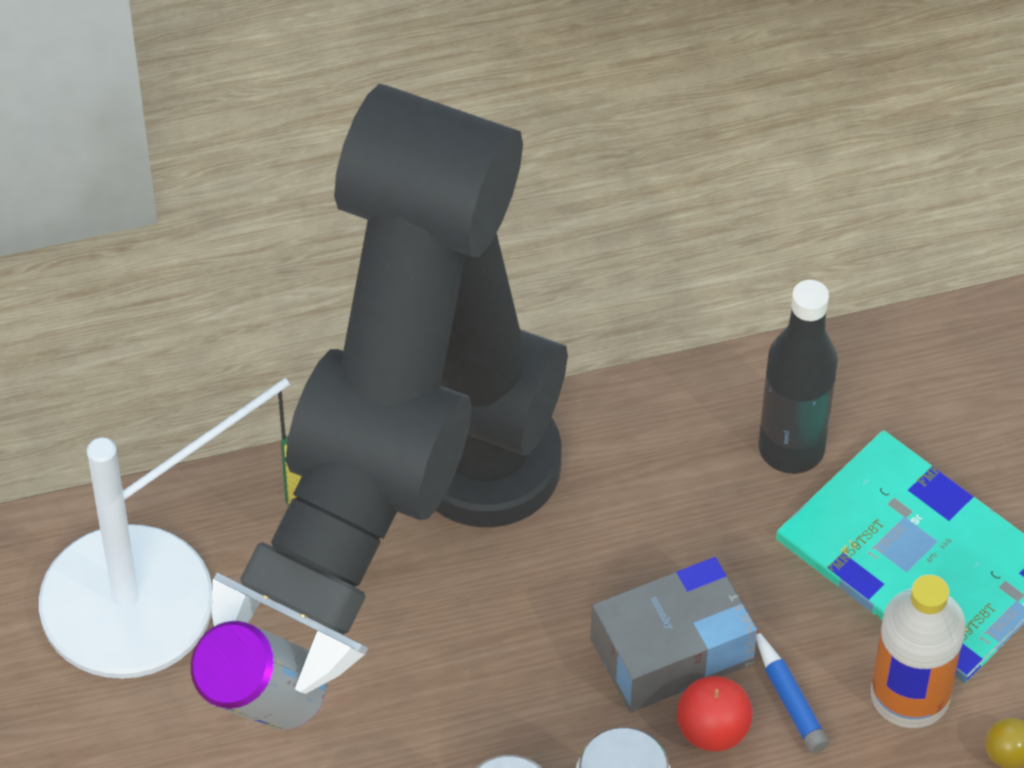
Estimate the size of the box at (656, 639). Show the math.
Actual span ≈ 12.7 cm
Endpoints: (603, 661), (743, 606)
Span in pixels = √((743 - 603)² + (661 - 606)²) = 150 px
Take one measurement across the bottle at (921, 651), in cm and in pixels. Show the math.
Actual span ≈ 6.7 cm
Endpoints: (878, 643), (958, 659)
Span in pixels = √((958 - 878)² + (659 - 643)²) = 82 px
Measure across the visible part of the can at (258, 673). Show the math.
Actual span ≈ 6.4 cm
Endpoints: (241, 715), (275, 635)
Span in pixels = √((275 - 241)² + (715 - 635)²) = 87 px
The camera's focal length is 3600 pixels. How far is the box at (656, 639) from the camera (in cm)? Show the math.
Distance from the camera = focal length · actual span / span in pixels = 3600 · 12.7 / 150 = 304.8 cm
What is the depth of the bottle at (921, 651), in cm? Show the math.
Distance from the camera = focal length · actual span / span in pixels = 3600 · 6.7 / 82 = 294.1 cm
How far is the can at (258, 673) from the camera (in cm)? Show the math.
Distance from the camera = focal length · actual span / span in pixels = 3600 · 6.4 / 87 = 264.8 cm
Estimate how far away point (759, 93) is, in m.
4.400
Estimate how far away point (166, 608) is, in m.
3.100
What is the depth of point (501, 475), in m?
3.146
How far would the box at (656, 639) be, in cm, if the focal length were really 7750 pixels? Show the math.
Distance from the camera = focal length · actual span / span in pixels = 7750 · 12.7 / 150 = 656.2 cm
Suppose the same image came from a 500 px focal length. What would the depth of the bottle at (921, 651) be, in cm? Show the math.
Distance from the camera = focal length · actual span / span in pixels = 500 · 6.7 / 82 = 40.9 cm
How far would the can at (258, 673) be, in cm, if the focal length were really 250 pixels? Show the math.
Distance from the camera = focal length · actual span / span in pixels = 250 · 6.4 / 87 = 18.4 cm
